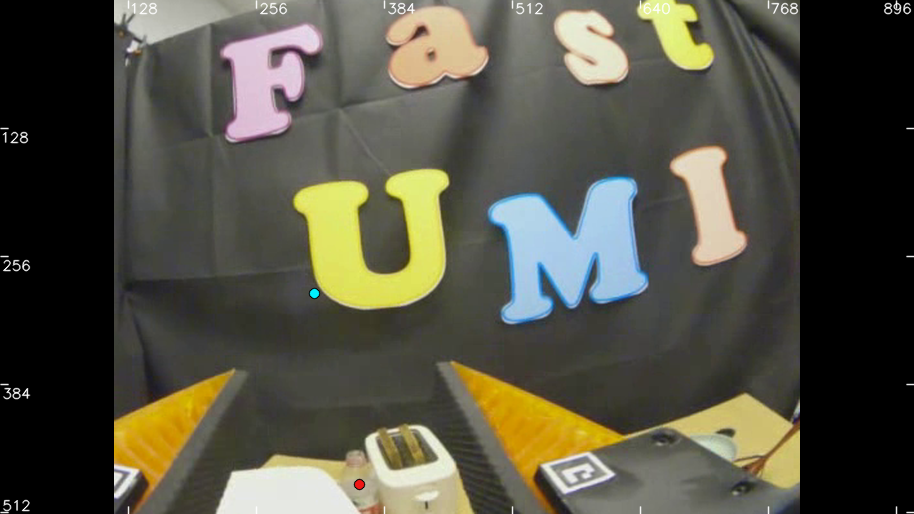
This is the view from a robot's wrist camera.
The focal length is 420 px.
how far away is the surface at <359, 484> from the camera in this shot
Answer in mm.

648 mm

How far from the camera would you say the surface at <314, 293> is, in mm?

946 mm

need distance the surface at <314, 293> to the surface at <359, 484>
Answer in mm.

520 mm

